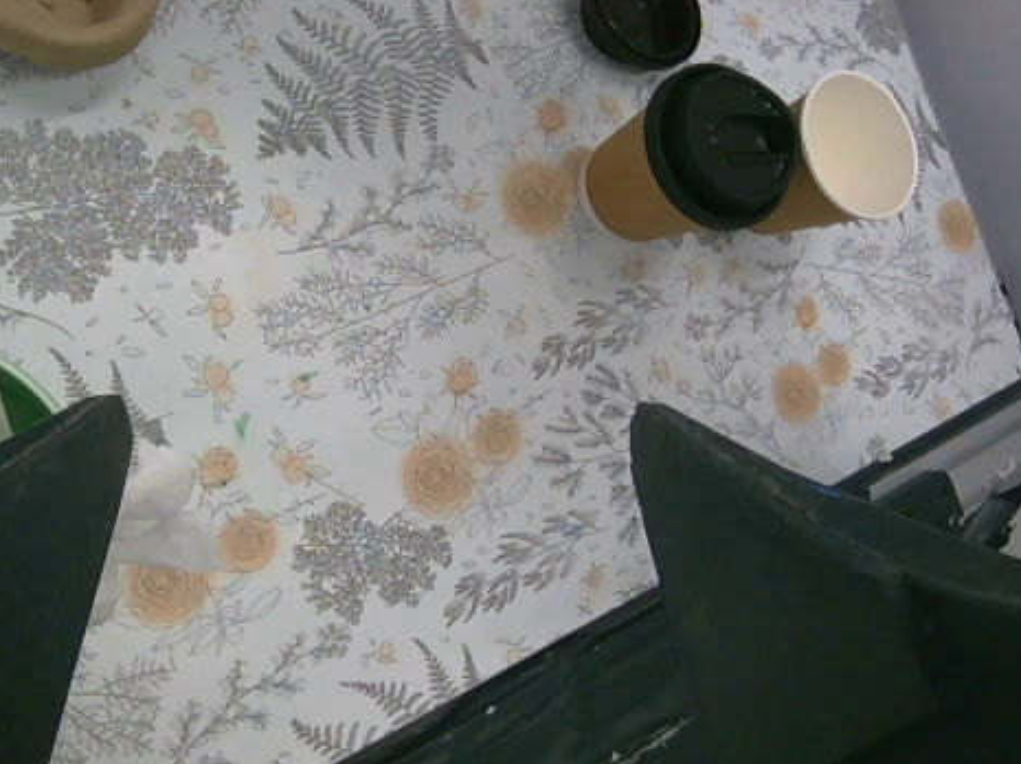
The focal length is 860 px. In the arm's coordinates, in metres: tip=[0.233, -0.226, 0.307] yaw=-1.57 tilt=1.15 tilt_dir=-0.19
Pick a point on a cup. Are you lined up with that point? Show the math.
Cup: pixel (705, 161)
Going straight down, the gripper lands at: (148, 480)
Offset right in the image ≈ 0.240 m
Offset up in the image ≈ 0.156 m
Image right, in the arm's axes = (cos(yaw), sin(yaw)) = (cos(-1.57), sin(-1.57)) = (0.001, -1.000)
Image up, in the arm's axes = (-sin(yaw), cos(yaw)) = (1.000, 0.001)
Move = offset right × image right + offset up × image up = 0.240 × (0.001, -1.000) + 0.156 × (1.000, 0.001) = (0.156, -0.240) m
Target = tip + move = (0.233, -0.226) + (0.156, -0.240) = (0.389, -0.466) m
Length of the move = √(0.156² + (-0.240)²) = 0.286 m
Lined up (within 0.02 m)? 0.286 ≥ 0.02, so no
